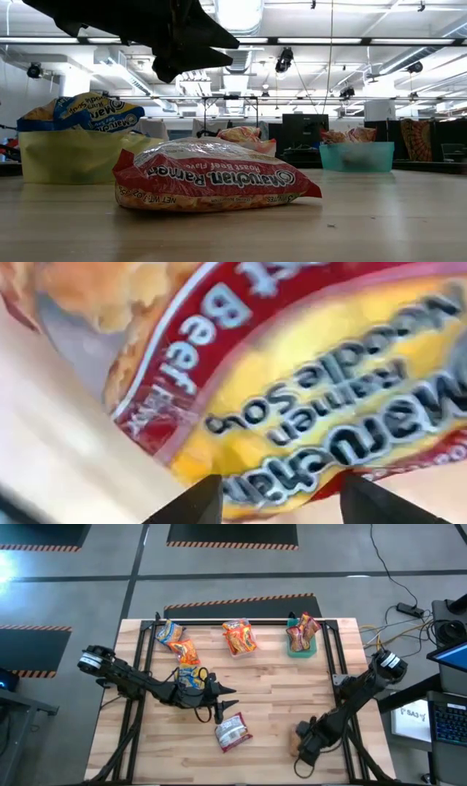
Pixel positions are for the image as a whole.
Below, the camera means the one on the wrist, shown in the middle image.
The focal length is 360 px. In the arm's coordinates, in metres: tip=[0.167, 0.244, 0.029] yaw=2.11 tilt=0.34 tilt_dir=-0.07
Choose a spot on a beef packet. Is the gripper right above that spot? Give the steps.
Beef packet: pixel (347, 358)
Where the gripper would land: (292, 494)
Error right in the picture: about 0.010 m
Error up in the picture: about 0.046 m
Picture right, in the arm's axes = (cos(yaw), sin(yaw)) = (cos(2.11), sin(2.11)) = (-0.513, 0.858)
Picture up, in the arm's axes = (-sin(yaw), cos(yaw)) = (-0.858, -0.513)
Move = error right * picture right + error up * picture up = 0.010 * (-0.513, 0.858) + 0.046 * (-0.858, -0.513) = (-0.045, -0.015) m
New position = tip + move = (0.167, 0.244) + (-0.045, -0.015) = (0.122, 0.229) m
Length of the move = sqrt((-0.045)^2 + (-0.015)^2) = 0.047 m
Lined up (within 0.02 m)? 0.047 >= 0.02, so no
